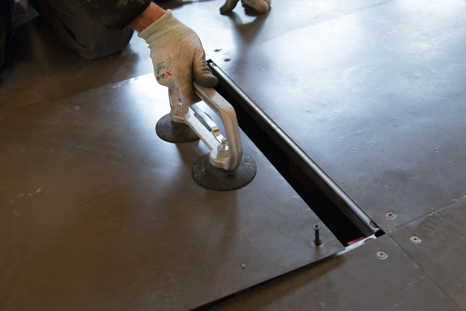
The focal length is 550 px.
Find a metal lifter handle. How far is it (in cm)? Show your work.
Position in the image: (213, 139)
Endpoints: (169, 89), (239, 163)
Apparent size = sqrt((239 - 169)**2 + (163 - 89)**2) = 102 px
Real size ~ 19.1 cm
Depth = focal length * real size / apparent size = 550 * 19.1 / 102 = 103.0 cm
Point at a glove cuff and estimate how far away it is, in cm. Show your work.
Position in the image: (165, 32)
Endpoints: (139, 37), (185, 25)
Apparent size = sqrt((185 - 139)**2 + (37 - 25)**2) = 48 px
Real size ~ 9.0 cm
Depth = focal length * real size / apparent size = 550 * 9.0 / 48 = 103.1 cm
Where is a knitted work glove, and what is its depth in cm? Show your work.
Position in the image: (177, 57)
Endpoints: (157, 20), (200, 100)
Apparent size = sqrt((200 - 157)**2 + (100 - 20)**2) = 91 px
Real size ~ 16.8 cm
Depth = focal length * real size / apparent size = 550 * 16.8 / 91 = 101.5 cm
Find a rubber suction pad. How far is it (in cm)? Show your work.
Position in the image: (222, 175)
Endpoints: (192, 174), (255, 173)
Apparent size = sqrt((255 - 192)**2 + (174 - 173)**2) = 63 px
Real size ~ 11.9 cm
Depth = focal length * real size / apparent size = 550 * 11.9 / 63 = 103.9 cm
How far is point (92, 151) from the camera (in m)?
1.134
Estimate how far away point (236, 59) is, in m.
1.442
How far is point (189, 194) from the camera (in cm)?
101.8
